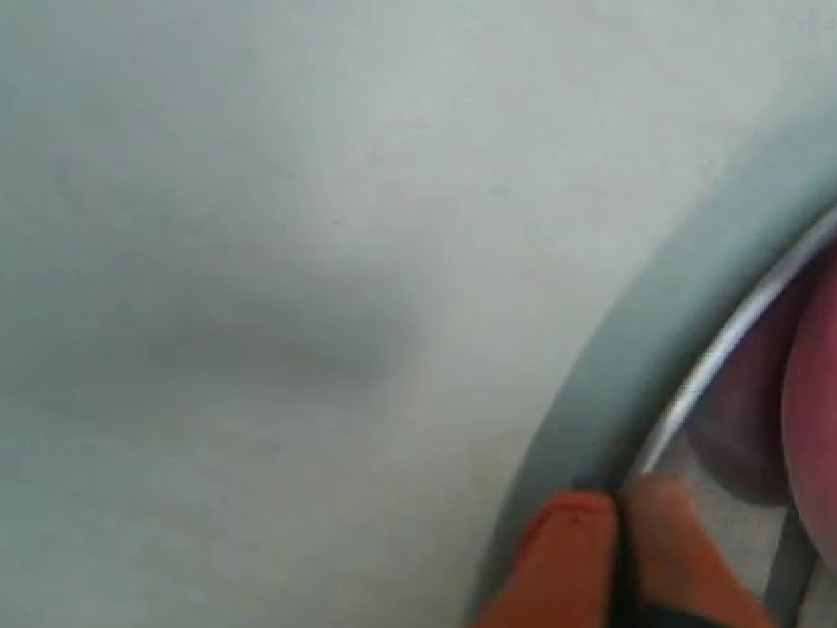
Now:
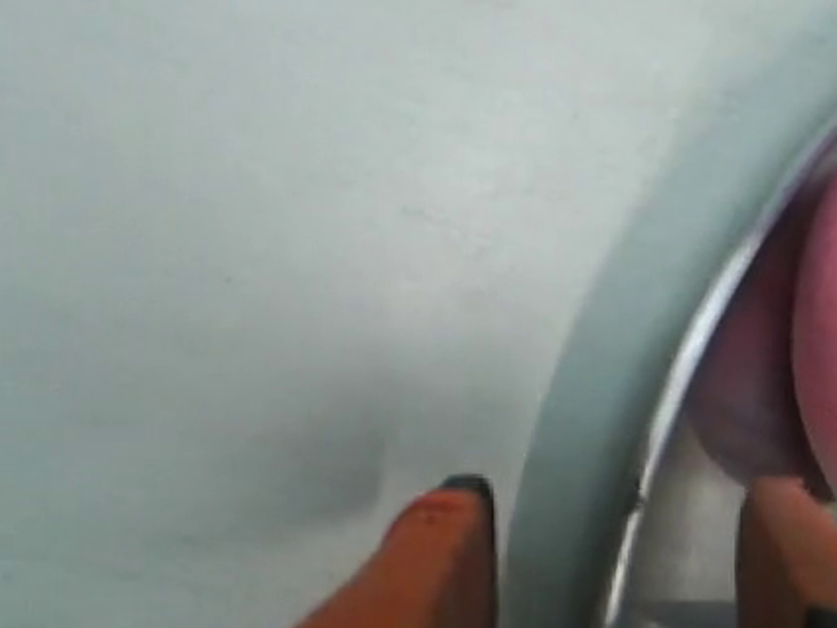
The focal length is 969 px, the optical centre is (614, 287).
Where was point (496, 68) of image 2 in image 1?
[599, 76]
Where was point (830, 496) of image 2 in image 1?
[788, 501]
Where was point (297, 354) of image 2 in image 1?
[381, 292]
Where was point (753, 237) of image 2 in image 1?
[786, 270]
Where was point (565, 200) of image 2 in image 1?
[627, 202]
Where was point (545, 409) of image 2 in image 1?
[569, 379]
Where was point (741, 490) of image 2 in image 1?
[718, 482]
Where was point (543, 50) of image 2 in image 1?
[641, 68]
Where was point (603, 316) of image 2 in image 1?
[634, 309]
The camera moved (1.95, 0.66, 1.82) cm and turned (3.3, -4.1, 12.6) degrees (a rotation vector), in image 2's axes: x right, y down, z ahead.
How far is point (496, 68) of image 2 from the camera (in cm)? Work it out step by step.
In image 1: (599, 76)
Lens distortion: small
Without the rotation = (599, 76) rotated by (-3.3, 4.1, -12.6) degrees = (629, 134)
Disparity in x = 629 - 496 = 133 px
Pixels from centre = 629 - 614 = 15 px
Depth = (focal length · move right - pixels from centre · move ahead) / disparity = (969 · 1.95 - 15 · 1.82) / 133 = (1889.55 - 27.3) / 133 = 1862.25 / 133 = 14.0 cm
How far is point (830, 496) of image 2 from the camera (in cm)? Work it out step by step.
In image 1: (788, 501)
Lens distortion: small
Without the rotation = (788, 501) rotated by (-3.3, 4.1, -12.6) degrees = (913, 512)
Disparity in x = 913 - 830 = 83 px
Pixels from centre = 913 - 614 = 299 px
Depth = (focal length · move right - pixels from centre · move ahead) / disparity = (969 · 1.95 - 299 · 1.82) / 83 = (1889.55 - 544.18) / 83 = 1345.37 / 83 = 16.2 cm
